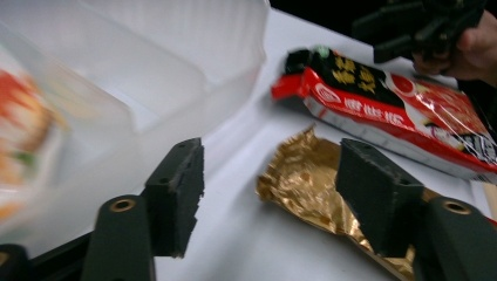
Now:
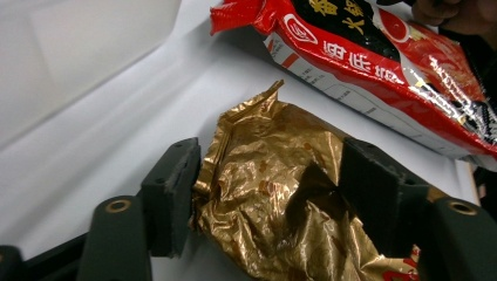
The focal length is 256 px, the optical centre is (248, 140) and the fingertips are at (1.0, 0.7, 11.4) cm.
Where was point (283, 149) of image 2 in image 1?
[316, 159]
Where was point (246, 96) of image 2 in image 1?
[293, 133]
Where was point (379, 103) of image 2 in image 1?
[389, 137]
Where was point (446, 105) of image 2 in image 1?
[444, 136]
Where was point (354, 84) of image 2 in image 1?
[368, 125]
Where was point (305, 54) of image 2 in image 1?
[331, 108]
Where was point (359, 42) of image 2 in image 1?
[371, 98]
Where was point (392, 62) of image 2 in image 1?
[398, 109]
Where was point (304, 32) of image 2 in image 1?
[330, 95]
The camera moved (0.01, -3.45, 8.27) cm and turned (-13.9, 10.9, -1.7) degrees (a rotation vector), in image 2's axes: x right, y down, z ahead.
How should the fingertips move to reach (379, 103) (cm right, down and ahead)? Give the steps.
Match in image 1: (389, 137)
Lens distortion: small
Without the rotation = (389, 137) rotated by (13.9, -10.9, 1.7) degrees = (335, 79)
Parallax in x = 335 − 379 = -44 px
Pixels from centre = 335 − 248 = 87 px
Depth = (focal length × move right − pixels from centre × move ahead) / parallax = (256 × 0.01 − 87 × 8.27) / (-44) = (2.56 − 719.49) / (-44) = -716.93 / (-44) = 16.3 cm
Right of the camera = (x − centre x) × depth / focal length = (379 − 248) × 16.3 / 256 = 8.3 cm
Down from the camera = (y − centre y) × depth / focal length = (103 − 140) × 16.3 / 256 = -2.4 cm
Offset = (right, down, depth) − fingertips = (8.3, -2.4, 16.3) − (1.0, 0.7, 11.4) = (7.3, -3.1, 4.9) cm
Between the fingers? no
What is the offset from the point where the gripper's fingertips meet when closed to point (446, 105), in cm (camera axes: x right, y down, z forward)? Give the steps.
Match in image 1: (444, 136)
Lens distortion: small
Without the rotation = (444, 136) rotated by (13.9, -10.9, 1.7) degrees = (381, 81)
Parallax in x = 381 − 446 = -65 px
Pixels from centre = 381 − 248 = 133 px
Depth = (focal length × move right − pixels from centre × move ahead) / parallax = (256 × 0.01 − 133 × 8.27) / (-65) = (2.56 − 1099.91) / (-65) = -1097.35 / (-65) = 16.9 cm
Right of the camera = (x − centre x) × depth / focal length = (446 − 248) × 16.9 / 256 = 13.1 cm
Down from the camera = (y − centre y) × depth / focal length = (105 − 140) × 16.9 / 256 = -2.3 cm
Offset = (right, down, depth) − fingertips = (13.1, -2.3, 16.9) − (1.0, 0.7, 11.4) = (12.1, -3.0, 5.5) cm
Between the fingers? no
